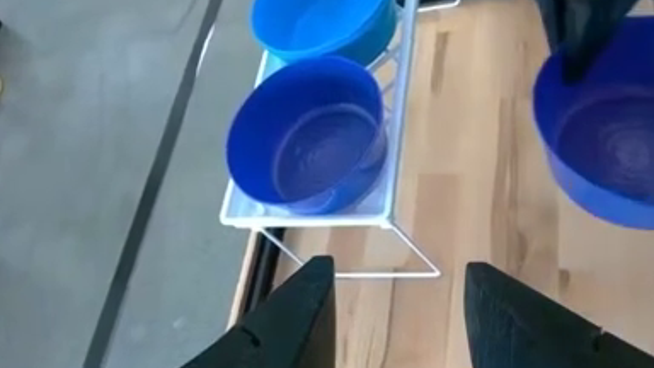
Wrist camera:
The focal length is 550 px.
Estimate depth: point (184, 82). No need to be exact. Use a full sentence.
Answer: The z-distance from the camera to point (184, 82) is 86 inches.
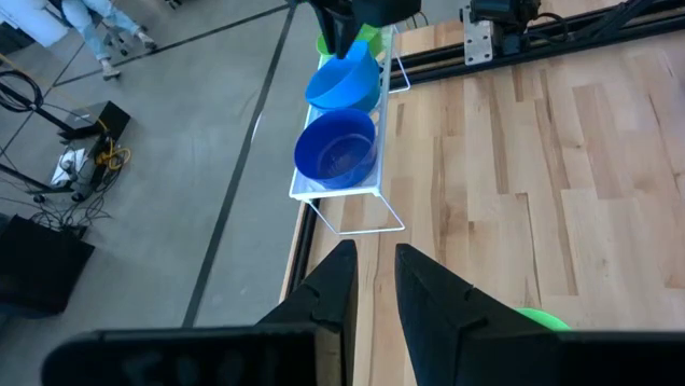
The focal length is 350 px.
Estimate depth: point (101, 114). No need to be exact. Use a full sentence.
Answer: The z-distance from the camera to point (101, 114) is 116 inches.
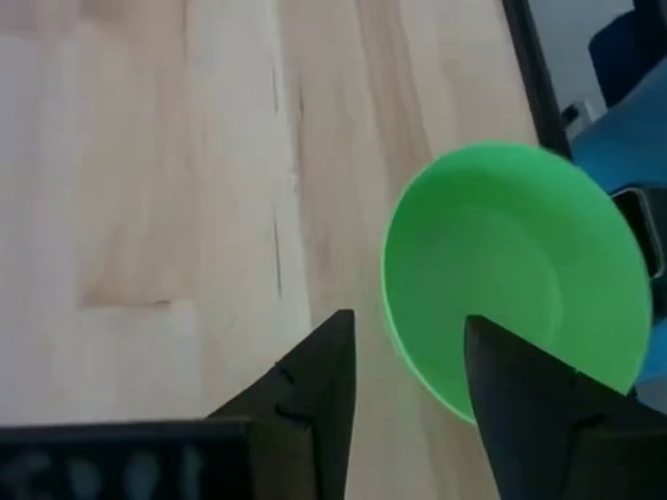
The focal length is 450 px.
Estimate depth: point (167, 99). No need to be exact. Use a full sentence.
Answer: The z-distance from the camera to point (167, 99) is 8 inches.
